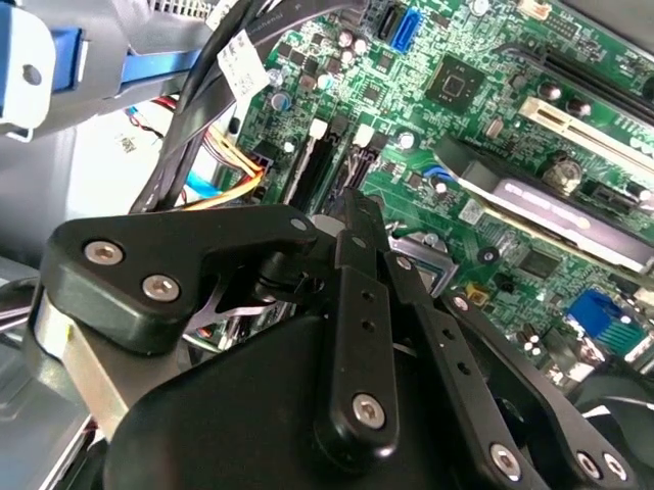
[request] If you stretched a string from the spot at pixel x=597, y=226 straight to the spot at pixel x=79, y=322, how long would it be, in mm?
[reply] 166mm
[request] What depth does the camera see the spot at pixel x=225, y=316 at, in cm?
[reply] 10.6cm
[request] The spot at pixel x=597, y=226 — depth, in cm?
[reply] 15.0cm
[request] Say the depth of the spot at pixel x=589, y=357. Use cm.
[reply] 23.6cm
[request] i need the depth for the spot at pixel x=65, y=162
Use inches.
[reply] 9.2in
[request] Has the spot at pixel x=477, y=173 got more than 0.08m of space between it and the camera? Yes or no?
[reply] yes
